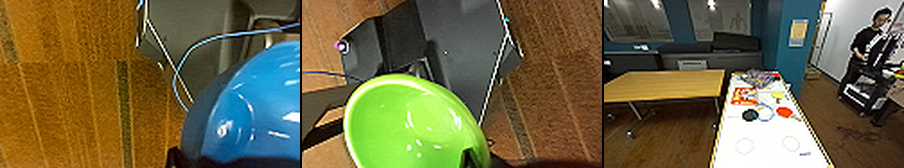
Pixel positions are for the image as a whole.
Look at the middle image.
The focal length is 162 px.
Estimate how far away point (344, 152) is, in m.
1.176
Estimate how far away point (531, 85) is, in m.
0.674
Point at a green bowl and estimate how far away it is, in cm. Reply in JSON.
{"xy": [409, 120], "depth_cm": 16.0}
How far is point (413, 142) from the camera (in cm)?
16.3
